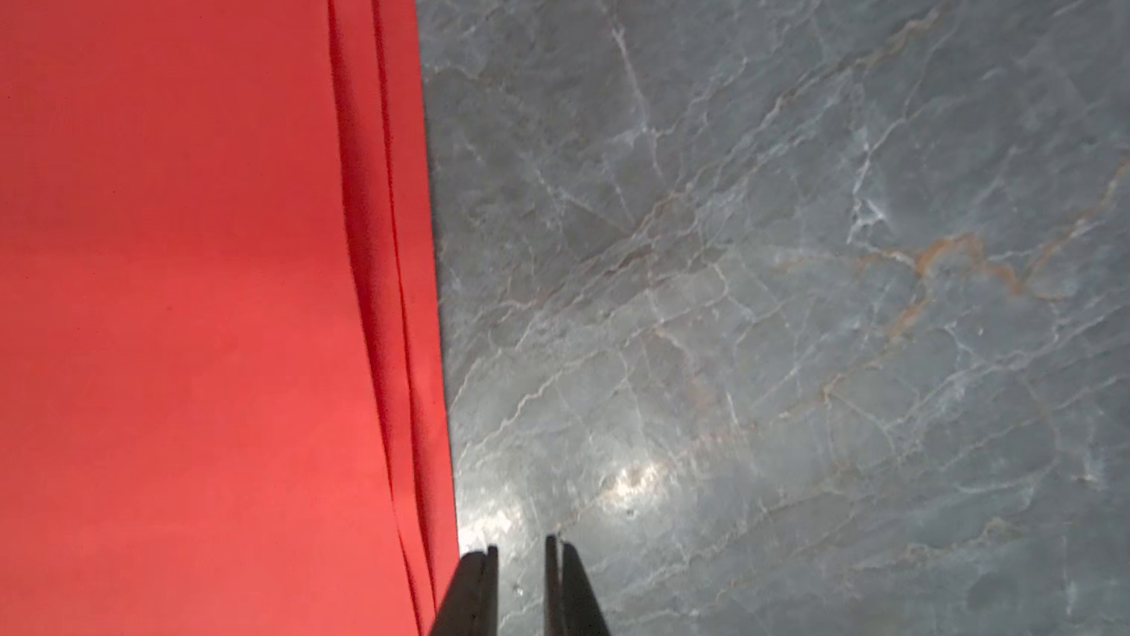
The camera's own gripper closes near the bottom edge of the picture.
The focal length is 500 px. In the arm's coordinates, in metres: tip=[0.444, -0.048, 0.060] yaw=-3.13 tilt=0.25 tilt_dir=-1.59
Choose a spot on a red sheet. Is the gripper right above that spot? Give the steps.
Red sheet: at (89, 410)
Going straight down, the gripper lands at: (515, 460)
Gap right in the image ≈ -0.117 m
Gap up in the image ≈ 0.014 m
Image right, in the arm's axes = (cos(yaw), sin(yaw)) = (cos(-3.13), sin(-3.13)) = (-1.000, -0.012)
Image up, in the arm's axes = (-sin(yaw), cos(yaw)) = (0.012, -1.000)
Move = gap right × image right + gap up × image up = -0.117 × (-1.000, -0.012) + 0.014 × (0.012, -1.000) = (0.117, -0.013) m
Target = tip + move = (0.444, -0.048) + (0.117, -0.013) = (0.561, -0.061) m
Length of the move = √(0.117² + (-0.013)²) = 0.118 m
Lined up (within 0.02 m)? 0.118 ≥ 0.02, so no
